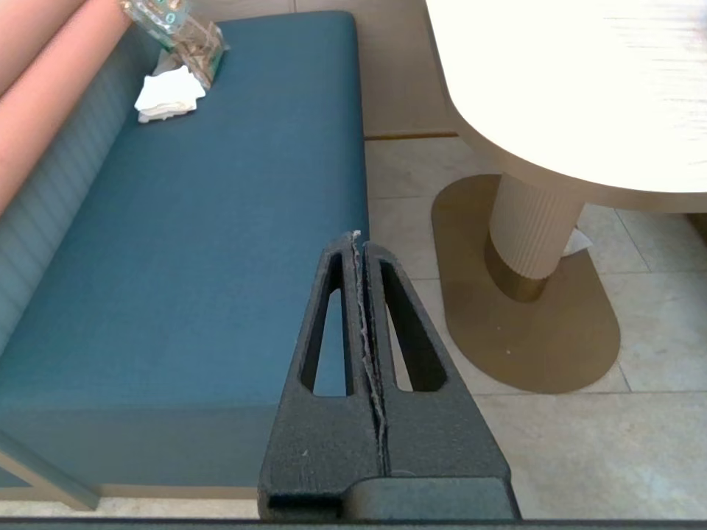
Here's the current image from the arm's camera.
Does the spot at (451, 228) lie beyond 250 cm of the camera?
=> no
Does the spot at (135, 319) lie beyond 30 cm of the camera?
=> yes
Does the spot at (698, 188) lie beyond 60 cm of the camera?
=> no
